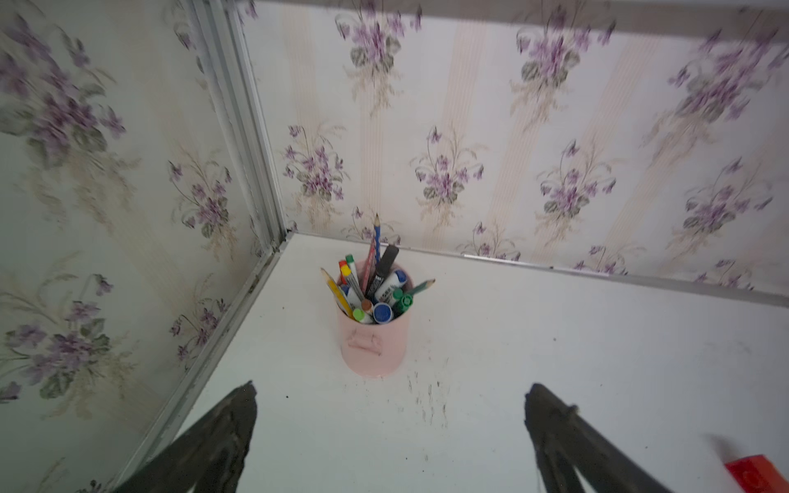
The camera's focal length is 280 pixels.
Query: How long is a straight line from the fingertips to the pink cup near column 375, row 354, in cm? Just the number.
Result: 23.7
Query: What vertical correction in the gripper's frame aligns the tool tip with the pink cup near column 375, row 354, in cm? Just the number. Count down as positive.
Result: 16.5
